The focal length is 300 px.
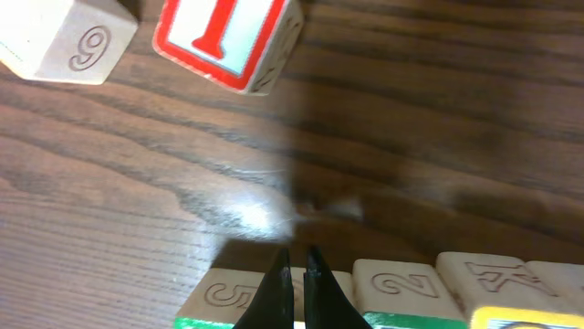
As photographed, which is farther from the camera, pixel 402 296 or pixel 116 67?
pixel 116 67

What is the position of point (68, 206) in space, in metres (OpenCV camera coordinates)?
(-0.098, 0.019, 0.130)

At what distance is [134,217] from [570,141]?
16.6 centimetres

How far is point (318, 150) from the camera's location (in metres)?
0.110

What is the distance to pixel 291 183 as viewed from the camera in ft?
0.374

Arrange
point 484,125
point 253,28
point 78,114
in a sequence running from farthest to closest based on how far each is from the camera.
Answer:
point 78,114
point 484,125
point 253,28

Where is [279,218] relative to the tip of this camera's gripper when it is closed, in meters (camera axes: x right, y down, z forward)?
(-0.003, -0.013, 0.023)

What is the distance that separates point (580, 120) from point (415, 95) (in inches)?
2.08

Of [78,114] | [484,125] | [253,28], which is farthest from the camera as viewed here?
[78,114]

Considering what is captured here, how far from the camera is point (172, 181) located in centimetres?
12.1

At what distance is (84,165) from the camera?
0.125 metres

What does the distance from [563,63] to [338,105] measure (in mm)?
72

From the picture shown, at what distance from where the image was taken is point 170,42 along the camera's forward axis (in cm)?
7.9

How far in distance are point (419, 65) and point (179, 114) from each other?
8.9 centimetres

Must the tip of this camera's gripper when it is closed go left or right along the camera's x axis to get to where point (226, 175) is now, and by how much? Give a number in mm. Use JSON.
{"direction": "left", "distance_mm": 24}

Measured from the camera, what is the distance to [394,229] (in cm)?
11.2

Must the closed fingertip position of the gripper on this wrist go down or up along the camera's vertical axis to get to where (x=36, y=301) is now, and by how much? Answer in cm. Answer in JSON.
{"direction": "down", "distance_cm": 3.3}

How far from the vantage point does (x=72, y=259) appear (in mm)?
136

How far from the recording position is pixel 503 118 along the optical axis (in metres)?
0.099

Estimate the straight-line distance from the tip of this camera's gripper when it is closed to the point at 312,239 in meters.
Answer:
0.025

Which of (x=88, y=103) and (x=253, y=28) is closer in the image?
(x=253, y=28)

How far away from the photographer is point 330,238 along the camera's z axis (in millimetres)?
116

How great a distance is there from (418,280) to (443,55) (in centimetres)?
7.6

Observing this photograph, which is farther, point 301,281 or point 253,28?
point 301,281

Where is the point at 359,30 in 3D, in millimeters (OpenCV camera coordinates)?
(24, -45, 100)

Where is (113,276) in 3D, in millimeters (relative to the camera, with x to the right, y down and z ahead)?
(-80, 52, 135)

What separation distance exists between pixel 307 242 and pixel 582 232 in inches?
3.82
